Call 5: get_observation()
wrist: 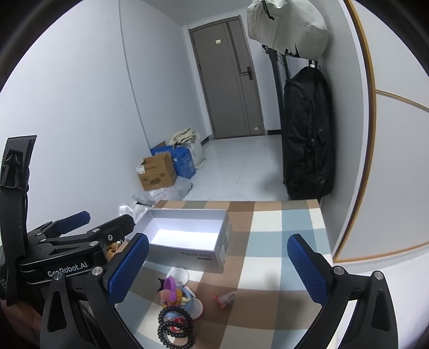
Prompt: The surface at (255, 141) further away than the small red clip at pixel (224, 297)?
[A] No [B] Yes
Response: B

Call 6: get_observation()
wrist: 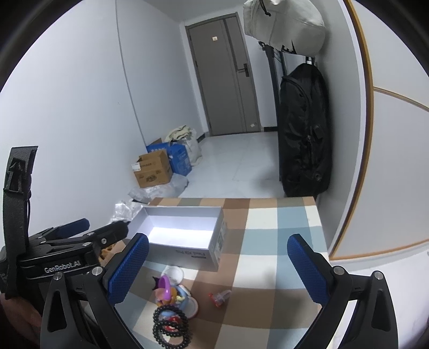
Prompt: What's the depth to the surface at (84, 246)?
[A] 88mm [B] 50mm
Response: A

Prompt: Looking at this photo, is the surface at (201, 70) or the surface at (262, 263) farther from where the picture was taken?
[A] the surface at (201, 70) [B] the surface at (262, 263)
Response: A

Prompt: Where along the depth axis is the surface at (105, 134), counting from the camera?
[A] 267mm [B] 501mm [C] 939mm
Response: C

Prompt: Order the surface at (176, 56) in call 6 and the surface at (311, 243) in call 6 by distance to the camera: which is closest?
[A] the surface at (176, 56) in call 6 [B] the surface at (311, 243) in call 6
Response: B

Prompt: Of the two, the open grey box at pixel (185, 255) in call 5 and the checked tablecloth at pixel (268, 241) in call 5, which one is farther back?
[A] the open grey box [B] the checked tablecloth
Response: B

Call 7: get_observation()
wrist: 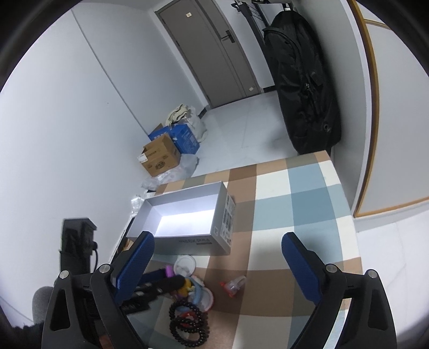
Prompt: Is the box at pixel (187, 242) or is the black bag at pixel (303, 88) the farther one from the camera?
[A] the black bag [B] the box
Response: A

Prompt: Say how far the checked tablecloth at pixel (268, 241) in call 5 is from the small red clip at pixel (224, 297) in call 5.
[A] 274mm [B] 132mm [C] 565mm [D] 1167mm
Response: B

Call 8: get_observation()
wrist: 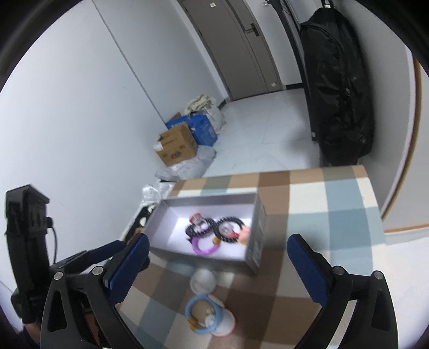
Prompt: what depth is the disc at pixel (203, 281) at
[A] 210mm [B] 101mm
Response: A

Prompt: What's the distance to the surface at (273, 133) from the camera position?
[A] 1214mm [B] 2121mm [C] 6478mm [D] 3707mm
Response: A

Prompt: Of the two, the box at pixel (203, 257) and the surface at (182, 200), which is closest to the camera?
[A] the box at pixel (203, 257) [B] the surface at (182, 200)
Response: A

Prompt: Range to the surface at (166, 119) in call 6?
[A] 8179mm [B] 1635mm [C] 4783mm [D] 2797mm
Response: B

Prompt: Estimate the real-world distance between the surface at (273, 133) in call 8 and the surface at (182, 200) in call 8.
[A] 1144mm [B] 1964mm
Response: A

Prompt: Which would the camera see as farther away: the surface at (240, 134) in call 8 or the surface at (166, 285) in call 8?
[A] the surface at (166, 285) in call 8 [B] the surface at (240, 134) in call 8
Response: B

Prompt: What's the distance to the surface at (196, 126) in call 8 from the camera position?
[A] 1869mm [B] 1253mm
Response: B

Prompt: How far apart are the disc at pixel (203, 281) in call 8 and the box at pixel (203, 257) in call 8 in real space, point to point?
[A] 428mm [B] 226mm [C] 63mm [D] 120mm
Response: C

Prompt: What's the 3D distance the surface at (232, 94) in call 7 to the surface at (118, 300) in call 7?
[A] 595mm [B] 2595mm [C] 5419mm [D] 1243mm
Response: B

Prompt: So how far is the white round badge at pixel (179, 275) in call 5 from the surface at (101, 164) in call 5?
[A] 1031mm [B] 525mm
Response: A

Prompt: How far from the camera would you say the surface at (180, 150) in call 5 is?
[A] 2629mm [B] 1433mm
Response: B

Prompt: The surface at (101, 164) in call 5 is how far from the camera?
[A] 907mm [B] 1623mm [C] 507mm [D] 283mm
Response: A

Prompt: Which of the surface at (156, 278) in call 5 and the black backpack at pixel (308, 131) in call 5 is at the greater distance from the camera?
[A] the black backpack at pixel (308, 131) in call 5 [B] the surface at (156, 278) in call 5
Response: A

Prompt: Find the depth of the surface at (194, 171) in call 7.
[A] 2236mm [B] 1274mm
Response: B

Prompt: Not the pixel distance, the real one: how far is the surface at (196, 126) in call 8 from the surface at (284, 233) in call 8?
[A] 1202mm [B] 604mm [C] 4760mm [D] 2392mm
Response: A

